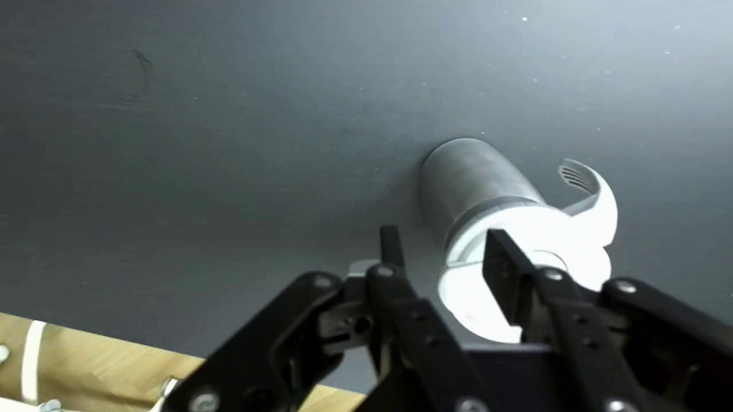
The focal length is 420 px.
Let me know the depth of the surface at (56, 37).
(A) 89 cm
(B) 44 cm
(B) 44 cm
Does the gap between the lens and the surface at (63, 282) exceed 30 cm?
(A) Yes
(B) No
(A) Yes
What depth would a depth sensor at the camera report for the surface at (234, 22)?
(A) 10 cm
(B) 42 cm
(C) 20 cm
(B) 42 cm
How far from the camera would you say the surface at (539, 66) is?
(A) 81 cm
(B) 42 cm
(B) 42 cm
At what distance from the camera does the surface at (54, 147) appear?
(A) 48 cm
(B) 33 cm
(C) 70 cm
(A) 48 cm
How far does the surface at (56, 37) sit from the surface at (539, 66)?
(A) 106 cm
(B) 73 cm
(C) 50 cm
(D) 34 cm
(C) 50 cm
